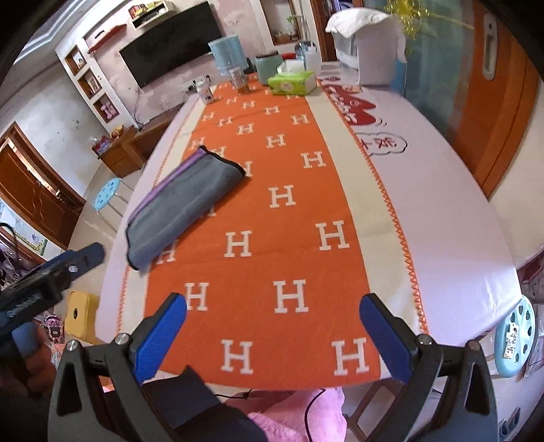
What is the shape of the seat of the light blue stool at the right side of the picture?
The seat of the stool is round.

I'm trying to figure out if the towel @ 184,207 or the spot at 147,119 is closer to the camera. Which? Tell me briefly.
Pretty sure it's the towel @ 184,207.

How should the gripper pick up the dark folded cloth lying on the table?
Pinch one edge and lift gently.

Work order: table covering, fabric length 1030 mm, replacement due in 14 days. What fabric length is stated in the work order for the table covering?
The stated fabric length is 1030 mm.

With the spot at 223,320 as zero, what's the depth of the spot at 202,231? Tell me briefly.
My estimate is 90 mm.

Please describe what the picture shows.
The picture shows a room seen from above a long table with an orange cloth patterned with white H letters, on which lie a dark folded cloth and, at the far end, several containers, with a television on the wall beyond and blue-tipped gripper fingers in the foreground.

